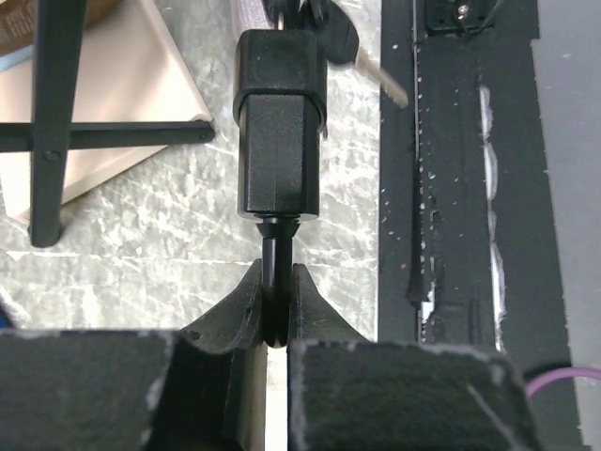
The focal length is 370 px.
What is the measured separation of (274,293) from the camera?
105 millimetres

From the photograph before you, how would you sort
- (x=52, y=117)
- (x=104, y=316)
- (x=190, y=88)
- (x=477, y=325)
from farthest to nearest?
(x=190, y=88)
(x=104, y=316)
(x=477, y=325)
(x=52, y=117)

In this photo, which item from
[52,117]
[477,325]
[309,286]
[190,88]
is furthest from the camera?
[190,88]

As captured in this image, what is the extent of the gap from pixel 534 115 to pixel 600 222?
0.382 feet

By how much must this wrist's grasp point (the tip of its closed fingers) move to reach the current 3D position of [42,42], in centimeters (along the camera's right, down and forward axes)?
(-15.9, -13.7, 8.5)

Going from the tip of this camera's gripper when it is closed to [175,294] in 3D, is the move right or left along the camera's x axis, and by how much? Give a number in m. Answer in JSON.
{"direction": "left", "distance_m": 0.123}

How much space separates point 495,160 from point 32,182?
435 mm

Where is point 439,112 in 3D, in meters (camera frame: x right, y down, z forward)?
(0.145, -0.119, 0.378)

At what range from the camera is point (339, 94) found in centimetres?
40.6

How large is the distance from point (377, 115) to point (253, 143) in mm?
328

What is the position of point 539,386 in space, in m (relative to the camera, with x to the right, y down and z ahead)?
(0.192, 0.127, 0.291)

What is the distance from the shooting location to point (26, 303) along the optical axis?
41.2cm

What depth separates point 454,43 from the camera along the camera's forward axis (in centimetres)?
39.2

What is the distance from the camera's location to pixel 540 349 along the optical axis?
0.304m

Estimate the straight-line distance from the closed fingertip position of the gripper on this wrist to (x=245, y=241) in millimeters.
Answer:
238

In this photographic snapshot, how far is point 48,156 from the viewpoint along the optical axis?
31.1 cm

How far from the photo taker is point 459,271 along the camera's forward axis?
13.16 inches

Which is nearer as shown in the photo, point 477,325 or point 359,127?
point 477,325

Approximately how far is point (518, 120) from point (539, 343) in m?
0.209

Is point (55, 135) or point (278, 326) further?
point (55, 135)

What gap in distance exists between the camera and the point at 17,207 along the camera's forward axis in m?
0.402

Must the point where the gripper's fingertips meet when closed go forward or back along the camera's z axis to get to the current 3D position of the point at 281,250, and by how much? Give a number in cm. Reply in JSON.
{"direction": "back", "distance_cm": 4.2}

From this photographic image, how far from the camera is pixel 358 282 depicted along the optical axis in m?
0.351

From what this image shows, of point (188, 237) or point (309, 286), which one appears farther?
point (188, 237)

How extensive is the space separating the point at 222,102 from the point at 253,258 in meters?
0.193

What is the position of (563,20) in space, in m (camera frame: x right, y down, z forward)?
(0.273, -0.214, 0.375)

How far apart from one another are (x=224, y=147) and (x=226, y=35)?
6.18 inches
